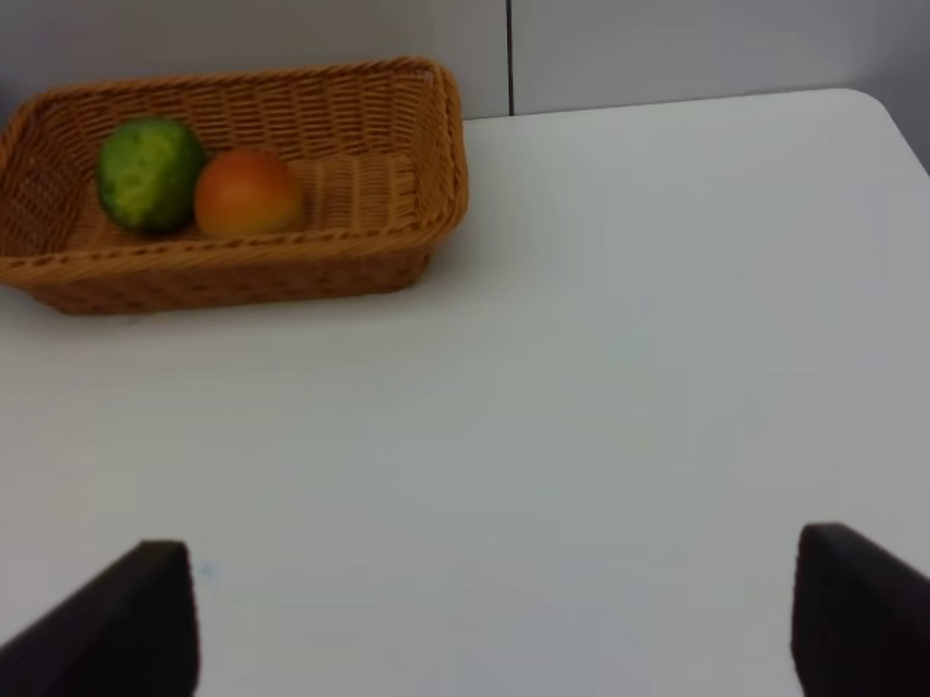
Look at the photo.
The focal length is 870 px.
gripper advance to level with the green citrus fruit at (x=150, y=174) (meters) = 0.408
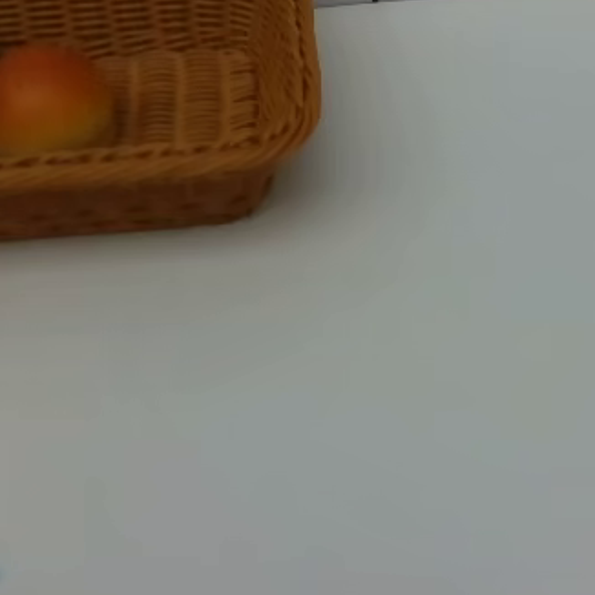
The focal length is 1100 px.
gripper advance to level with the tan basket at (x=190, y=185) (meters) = 0.371
